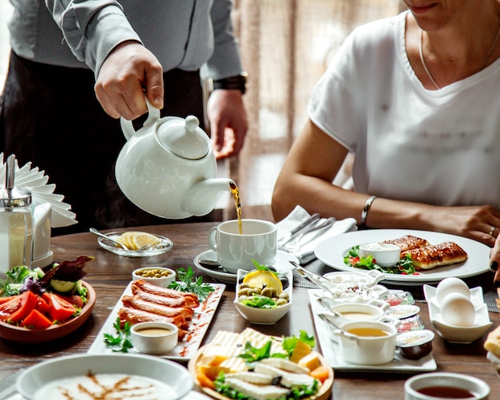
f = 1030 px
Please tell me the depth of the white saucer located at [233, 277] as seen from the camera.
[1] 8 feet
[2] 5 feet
2
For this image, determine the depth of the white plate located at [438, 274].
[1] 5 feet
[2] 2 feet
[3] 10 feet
1
